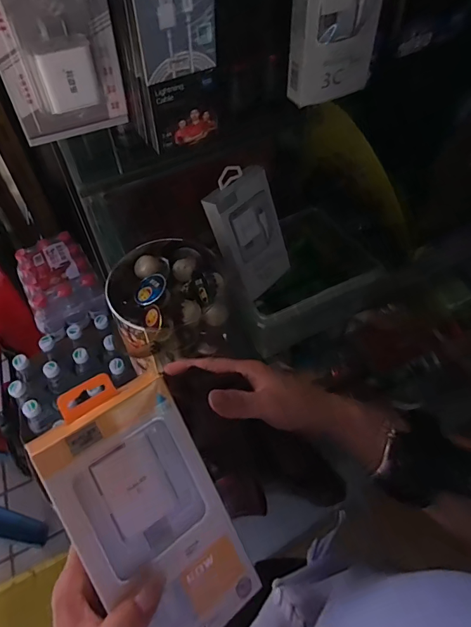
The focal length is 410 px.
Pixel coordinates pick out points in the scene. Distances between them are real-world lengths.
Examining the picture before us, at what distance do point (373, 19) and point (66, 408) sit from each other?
477mm

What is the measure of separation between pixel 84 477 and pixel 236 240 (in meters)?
0.351

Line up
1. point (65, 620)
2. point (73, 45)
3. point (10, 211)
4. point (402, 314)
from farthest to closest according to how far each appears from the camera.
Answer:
point (10, 211), point (402, 314), point (65, 620), point (73, 45)

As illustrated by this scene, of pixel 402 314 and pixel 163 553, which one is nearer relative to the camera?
pixel 163 553

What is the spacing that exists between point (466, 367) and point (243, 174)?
112.2 centimetres

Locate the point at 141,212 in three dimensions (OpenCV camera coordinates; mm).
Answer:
(-181, -194, 742)

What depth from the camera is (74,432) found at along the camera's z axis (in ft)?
0.902

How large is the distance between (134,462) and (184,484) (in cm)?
4.3

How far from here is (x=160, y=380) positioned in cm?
30.7

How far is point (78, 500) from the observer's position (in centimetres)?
27.9

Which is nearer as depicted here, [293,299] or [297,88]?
[297,88]

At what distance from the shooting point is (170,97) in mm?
349

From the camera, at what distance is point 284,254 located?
613 mm

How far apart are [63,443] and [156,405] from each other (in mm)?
67

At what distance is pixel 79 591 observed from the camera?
0.301 metres

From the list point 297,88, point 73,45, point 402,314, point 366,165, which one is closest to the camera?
point 73,45

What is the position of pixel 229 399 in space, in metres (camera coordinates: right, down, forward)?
(-0.007, 0.067, 0.343)

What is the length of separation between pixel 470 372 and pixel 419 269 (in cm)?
84.3

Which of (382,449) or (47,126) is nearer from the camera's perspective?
(47,126)

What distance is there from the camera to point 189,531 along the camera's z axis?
1.042ft

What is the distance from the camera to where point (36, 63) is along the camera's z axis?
0.259 meters

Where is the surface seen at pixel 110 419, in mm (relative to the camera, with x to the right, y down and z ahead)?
(-88, 71, 289)

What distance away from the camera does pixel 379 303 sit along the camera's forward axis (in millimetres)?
749
